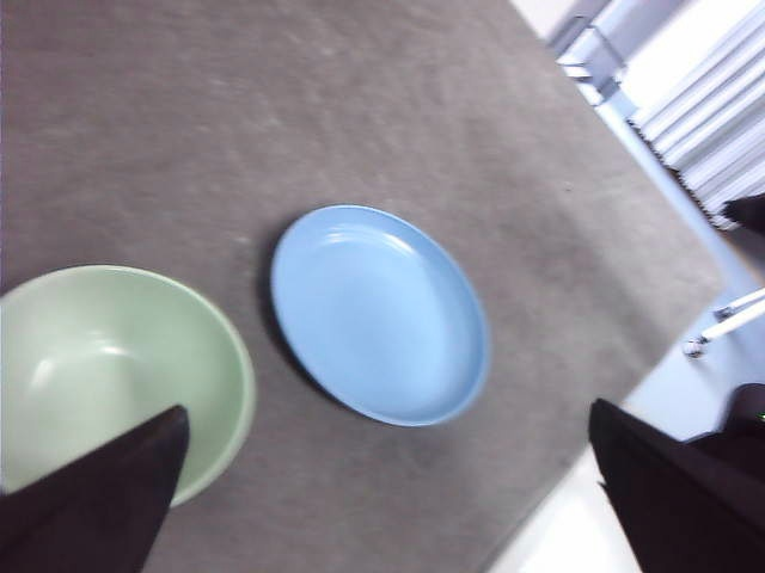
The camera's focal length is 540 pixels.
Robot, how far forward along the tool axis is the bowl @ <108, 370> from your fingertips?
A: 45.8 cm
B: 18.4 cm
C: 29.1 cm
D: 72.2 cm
B

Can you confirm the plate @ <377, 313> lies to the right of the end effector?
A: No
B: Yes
A

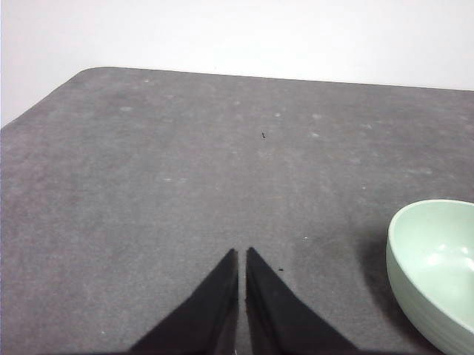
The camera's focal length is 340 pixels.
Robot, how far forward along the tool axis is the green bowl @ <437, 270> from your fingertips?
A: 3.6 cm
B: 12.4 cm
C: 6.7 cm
B

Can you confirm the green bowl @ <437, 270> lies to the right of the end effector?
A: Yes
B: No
A

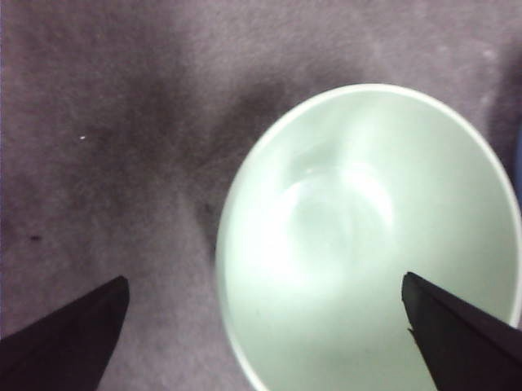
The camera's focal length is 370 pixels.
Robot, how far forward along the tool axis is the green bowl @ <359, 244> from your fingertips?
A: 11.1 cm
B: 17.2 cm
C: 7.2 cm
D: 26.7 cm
C

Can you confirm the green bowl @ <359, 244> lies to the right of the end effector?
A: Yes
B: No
A

